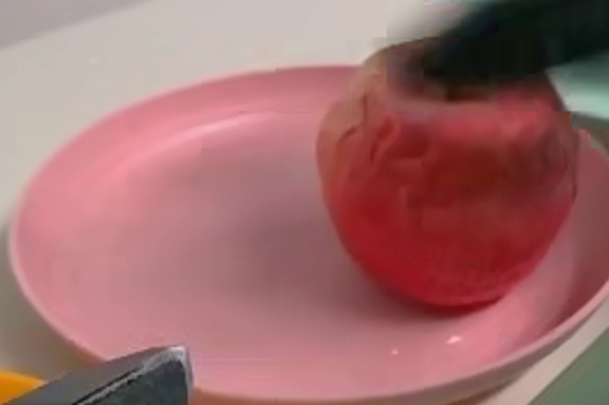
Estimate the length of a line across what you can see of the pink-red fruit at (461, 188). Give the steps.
Physical span: about 7.2 cm
Edge pixels: (318, 151), (567, 216)
Apparent span = sqrt((567 - 318)^2 + (216 - 151)^2) = 257 px
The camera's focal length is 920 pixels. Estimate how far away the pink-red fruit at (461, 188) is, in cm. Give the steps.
Depth = focal length * physical span / apparent span = 920 * 7.2 / 257 = 25.8 cm
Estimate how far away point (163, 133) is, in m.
0.341
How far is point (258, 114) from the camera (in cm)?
36.1
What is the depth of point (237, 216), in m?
0.314
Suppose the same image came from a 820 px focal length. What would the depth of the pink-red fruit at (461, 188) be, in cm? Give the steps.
Depth = focal length * physical span / apparent span = 820 * 7.2 / 257 = 23.0 cm
